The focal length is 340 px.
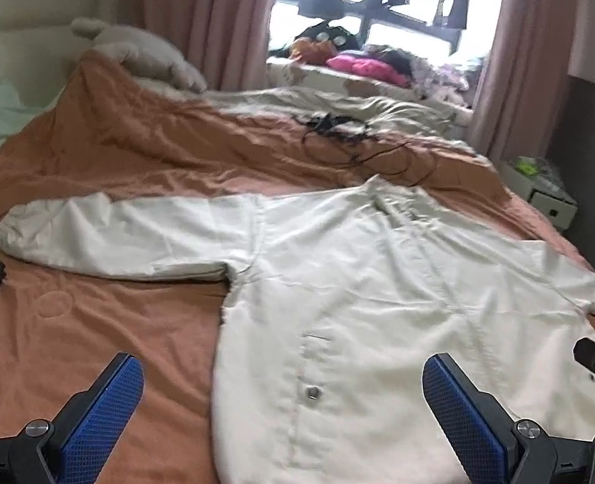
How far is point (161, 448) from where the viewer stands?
0.769 feet

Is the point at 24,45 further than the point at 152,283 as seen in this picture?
Yes

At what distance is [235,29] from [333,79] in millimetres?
564

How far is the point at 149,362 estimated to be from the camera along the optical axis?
30.4 centimetres

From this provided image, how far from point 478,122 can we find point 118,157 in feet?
5.760

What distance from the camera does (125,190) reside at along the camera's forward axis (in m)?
0.638

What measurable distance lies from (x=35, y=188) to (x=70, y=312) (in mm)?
371

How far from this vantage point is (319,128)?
3.070 feet

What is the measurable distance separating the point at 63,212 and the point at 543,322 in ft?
2.762

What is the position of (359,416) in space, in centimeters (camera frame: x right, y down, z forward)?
(6.1, 16.8, 29.5)

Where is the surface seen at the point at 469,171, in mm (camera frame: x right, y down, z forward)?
(540, -223, 954)

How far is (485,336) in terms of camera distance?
420mm

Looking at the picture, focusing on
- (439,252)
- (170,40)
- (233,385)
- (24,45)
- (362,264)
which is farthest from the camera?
(170,40)

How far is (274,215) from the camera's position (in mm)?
626

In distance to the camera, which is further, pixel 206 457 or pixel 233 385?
pixel 233 385

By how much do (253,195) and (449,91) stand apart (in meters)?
1.732

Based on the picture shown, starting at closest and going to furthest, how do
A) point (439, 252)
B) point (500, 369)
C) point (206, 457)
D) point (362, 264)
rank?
point (206, 457)
point (500, 369)
point (362, 264)
point (439, 252)

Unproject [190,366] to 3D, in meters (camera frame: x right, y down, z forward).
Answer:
(-0.107, 0.125, 0.315)

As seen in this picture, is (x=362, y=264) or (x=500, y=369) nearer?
(x=500, y=369)

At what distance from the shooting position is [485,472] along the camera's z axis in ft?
0.201

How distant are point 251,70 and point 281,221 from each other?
1208 mm

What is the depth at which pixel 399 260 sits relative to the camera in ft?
1.833

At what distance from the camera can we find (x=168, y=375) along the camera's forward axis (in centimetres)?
29.7
